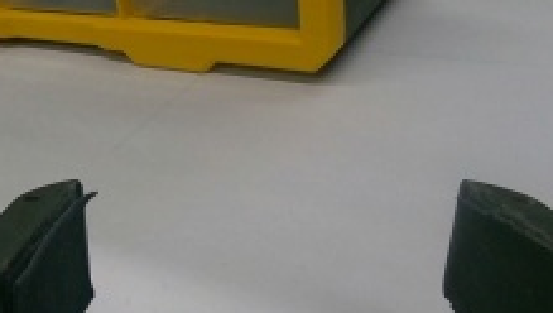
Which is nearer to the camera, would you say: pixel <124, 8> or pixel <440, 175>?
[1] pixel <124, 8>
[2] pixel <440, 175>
2

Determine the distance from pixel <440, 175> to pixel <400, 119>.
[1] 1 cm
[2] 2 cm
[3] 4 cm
3

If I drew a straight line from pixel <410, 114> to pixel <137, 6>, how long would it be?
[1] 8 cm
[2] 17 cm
2

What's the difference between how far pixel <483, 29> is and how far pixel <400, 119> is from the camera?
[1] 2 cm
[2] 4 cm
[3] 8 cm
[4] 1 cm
3

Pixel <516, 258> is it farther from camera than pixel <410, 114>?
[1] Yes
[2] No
2

